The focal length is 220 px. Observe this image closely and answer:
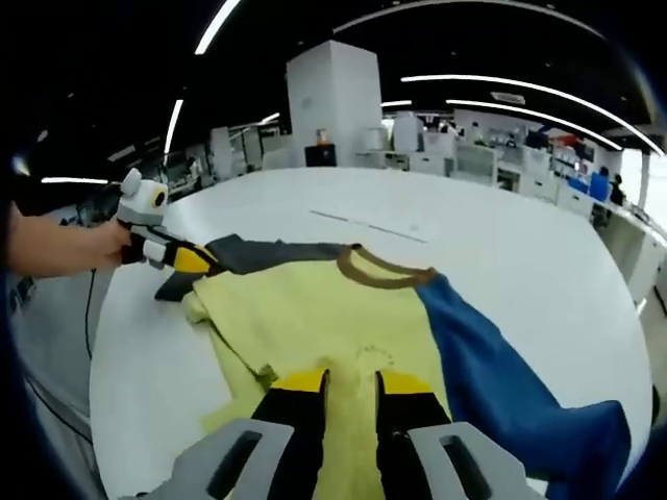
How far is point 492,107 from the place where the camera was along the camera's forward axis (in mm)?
3542

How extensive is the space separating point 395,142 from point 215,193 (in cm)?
202.4

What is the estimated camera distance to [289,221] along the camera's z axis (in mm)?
469

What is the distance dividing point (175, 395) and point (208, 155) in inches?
243.60

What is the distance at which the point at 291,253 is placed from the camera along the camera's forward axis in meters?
0.333

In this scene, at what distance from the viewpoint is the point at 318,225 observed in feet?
1.402

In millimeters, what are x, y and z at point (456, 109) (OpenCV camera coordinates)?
(3018, -4174, 4227)

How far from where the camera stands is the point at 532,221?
1.249 ft

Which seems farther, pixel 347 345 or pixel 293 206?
pixel 293 206

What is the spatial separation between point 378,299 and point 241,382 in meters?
0.153

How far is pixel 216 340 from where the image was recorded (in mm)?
183

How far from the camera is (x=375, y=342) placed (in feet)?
0.579

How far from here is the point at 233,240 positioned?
1.297 feet

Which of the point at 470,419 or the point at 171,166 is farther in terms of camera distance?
the point at 171,166

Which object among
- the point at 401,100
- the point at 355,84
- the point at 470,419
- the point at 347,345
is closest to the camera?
the point at 470,419

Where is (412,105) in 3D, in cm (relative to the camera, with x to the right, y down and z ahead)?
(176.6, -414.7, 440.7)

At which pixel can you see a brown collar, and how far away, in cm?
(380, 273), 26.6 cm
